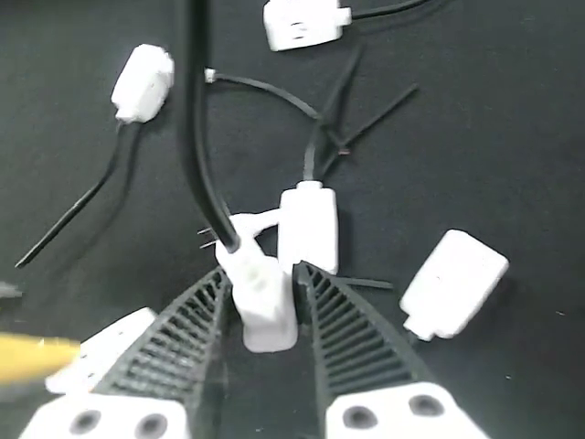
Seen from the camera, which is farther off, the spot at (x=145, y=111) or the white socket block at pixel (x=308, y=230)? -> The spot at (x=145, y=111) sits farther back.
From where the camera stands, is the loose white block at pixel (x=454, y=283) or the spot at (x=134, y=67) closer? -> The closer one is the loose white block at pixel (x=454, y=283).
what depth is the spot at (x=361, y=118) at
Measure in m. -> Maybe 0.271 m.
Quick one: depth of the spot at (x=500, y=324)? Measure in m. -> About 0.208 m.
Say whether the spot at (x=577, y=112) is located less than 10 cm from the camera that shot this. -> No
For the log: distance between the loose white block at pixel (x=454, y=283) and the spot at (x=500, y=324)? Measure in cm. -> 3.2 cm
